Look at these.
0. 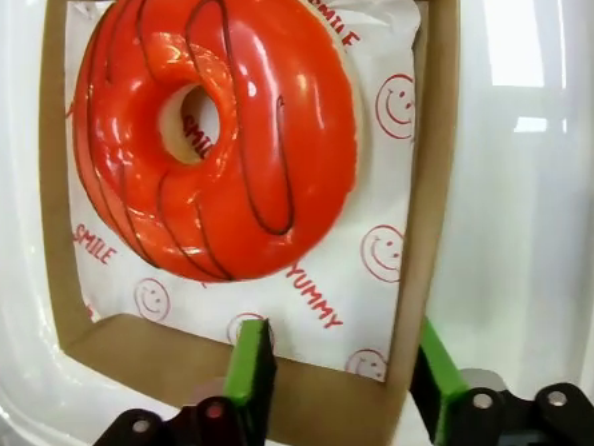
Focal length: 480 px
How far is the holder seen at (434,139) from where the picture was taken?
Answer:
113 mm
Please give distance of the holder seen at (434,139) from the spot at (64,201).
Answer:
126 mm
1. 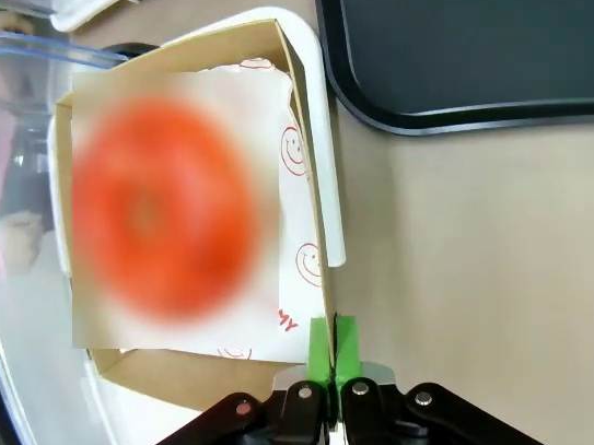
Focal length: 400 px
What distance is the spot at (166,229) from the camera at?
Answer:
146 mm
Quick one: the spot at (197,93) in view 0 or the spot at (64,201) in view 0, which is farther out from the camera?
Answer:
the spot at (64,201) in view 0
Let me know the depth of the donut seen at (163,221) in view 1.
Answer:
146 mm
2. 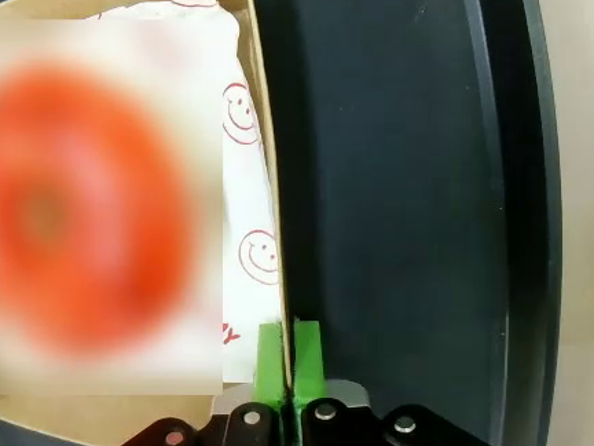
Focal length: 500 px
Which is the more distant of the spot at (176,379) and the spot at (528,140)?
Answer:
the spot at (176,379)
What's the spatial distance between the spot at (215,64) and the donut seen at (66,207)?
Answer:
60 mm
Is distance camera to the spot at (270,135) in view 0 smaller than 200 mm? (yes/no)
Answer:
yes
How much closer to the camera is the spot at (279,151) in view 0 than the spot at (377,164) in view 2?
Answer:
33 mm
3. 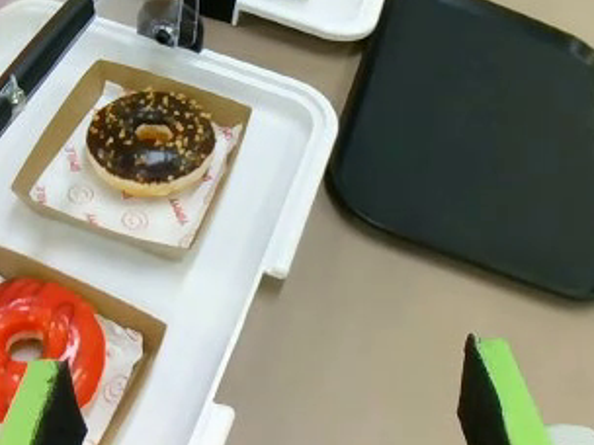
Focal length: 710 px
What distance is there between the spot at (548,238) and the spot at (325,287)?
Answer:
205 mm
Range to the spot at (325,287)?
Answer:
496 mm
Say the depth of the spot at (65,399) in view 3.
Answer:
129 mm
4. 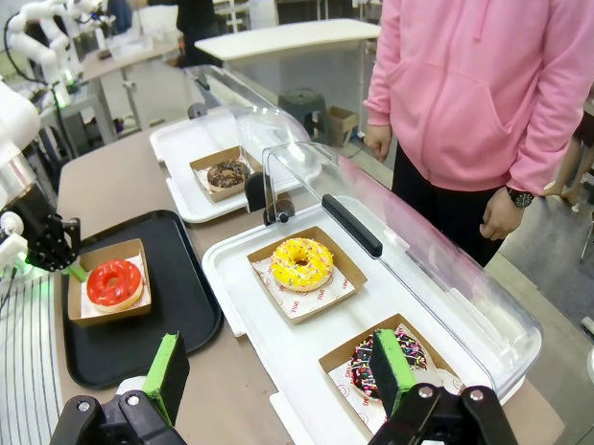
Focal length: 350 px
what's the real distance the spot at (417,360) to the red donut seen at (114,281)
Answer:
442 mm
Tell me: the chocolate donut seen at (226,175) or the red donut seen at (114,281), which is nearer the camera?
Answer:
the red donut
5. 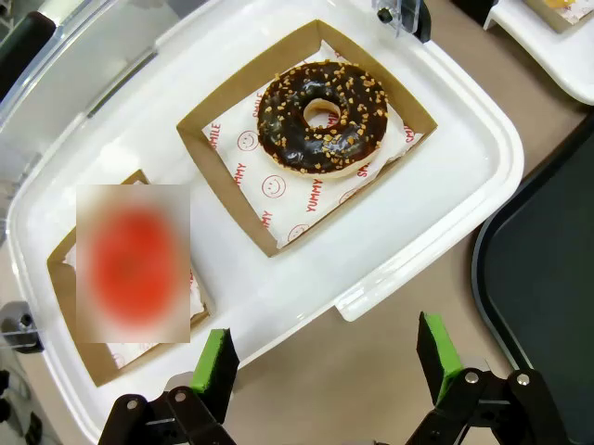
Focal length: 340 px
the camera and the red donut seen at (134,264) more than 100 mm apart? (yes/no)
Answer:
yes
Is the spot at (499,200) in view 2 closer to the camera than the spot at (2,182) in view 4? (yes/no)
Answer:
yes
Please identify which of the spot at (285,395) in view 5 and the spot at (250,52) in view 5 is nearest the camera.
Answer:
the spot at (285,395) in view 5
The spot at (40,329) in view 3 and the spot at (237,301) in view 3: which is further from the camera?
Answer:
the spot at (237,301) in view 3
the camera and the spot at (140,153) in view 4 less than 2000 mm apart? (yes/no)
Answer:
yes
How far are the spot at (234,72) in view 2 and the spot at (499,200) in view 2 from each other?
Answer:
85 mm
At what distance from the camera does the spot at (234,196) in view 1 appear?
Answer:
141 mm
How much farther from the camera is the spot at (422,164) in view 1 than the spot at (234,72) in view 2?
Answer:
113 mm
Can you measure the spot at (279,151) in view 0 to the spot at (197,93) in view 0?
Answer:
41 mm
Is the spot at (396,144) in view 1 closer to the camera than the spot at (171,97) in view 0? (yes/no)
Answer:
no
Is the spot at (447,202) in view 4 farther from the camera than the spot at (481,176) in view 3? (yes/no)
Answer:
yes
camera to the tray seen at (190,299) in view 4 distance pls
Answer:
519 mm
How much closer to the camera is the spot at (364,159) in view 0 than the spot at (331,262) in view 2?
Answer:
24 mm
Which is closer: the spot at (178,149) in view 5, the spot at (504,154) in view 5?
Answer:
the spot at (504,154) in view 5
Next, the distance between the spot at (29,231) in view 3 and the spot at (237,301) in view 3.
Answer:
151 mm
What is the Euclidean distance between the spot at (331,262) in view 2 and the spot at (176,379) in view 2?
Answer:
62 mm
